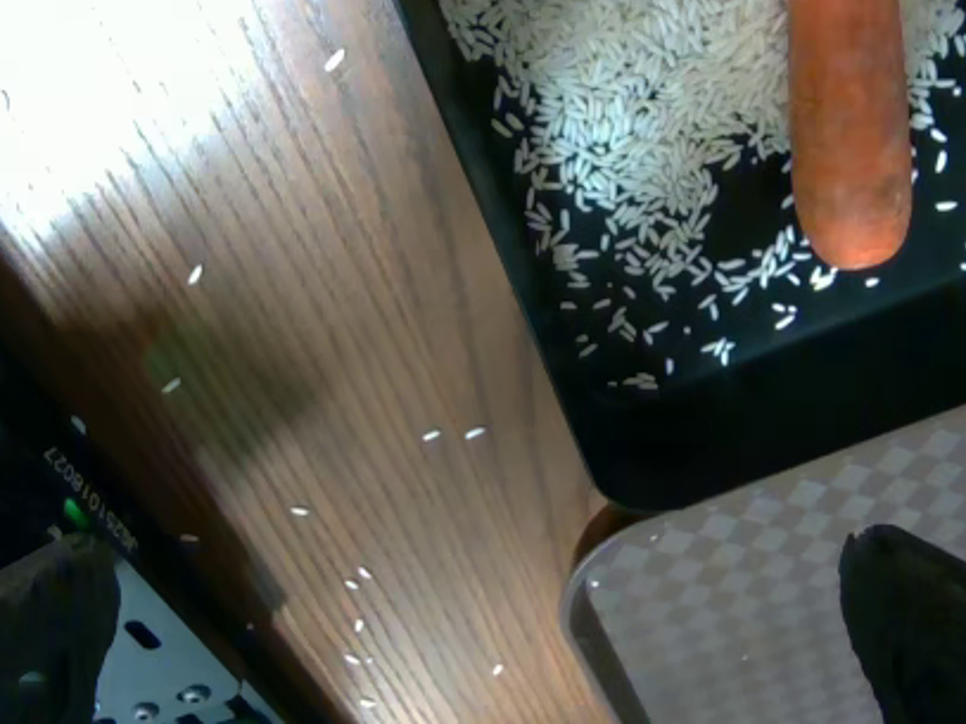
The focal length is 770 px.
The along-axis distance from the fingertips to the carrot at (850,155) works out to 11.4 cm.
Along the tool axis, the black tray at (910,345) sits beyond the tool tip by 14.2 cm.
In the gripper frame, the vertical correction needed to align with the carrot is 2.1 cm up.
Horizontally, the black tray at (910,345) is offset from the gripper to the right.
